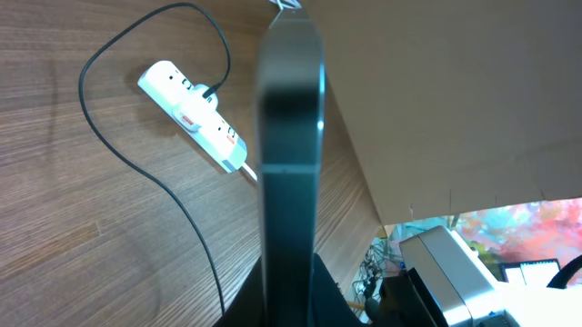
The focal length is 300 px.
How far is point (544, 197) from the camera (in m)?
0.733
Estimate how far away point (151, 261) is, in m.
0.380
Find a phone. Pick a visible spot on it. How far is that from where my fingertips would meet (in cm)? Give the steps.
Where the fingertips would meet: at (289, 268), depth ≈ 9.5 cm
Phone: at (291, 136), depth ≈ 4.8 cm
Ahead = object depth − fingertip depth = 4.8 − 9.5 = -4.7 cm
Right of the fingertips ≈ 0.1 cm
Down from the fingertips ≈ -3.8 cm
Straight-line distance = √(ahead² + right² + down²) = √((-4.7)² + 0.1² + (-3.8)²) = 6.0 cm
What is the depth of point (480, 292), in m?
0.115
